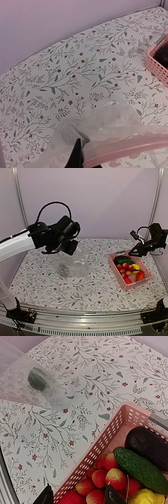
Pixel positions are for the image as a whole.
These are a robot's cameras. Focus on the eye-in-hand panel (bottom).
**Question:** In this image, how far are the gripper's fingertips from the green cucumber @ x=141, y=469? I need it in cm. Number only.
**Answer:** 14.7

